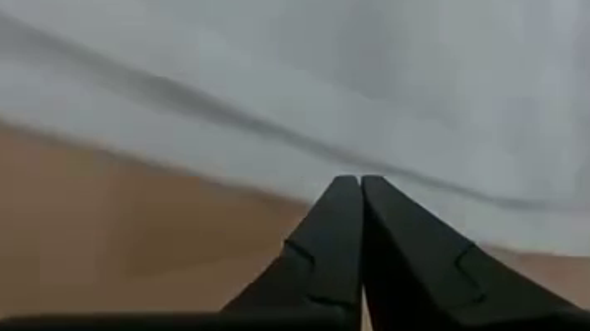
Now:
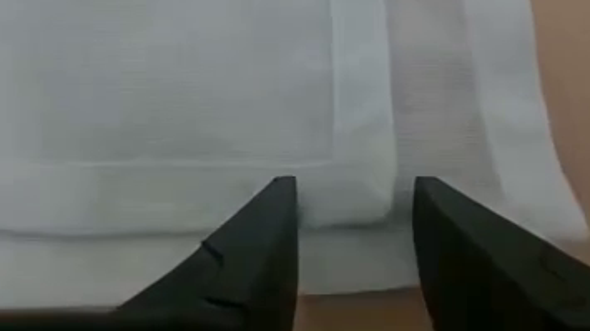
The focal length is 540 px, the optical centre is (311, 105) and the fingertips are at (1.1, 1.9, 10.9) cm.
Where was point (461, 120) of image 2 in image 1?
[588, 155]
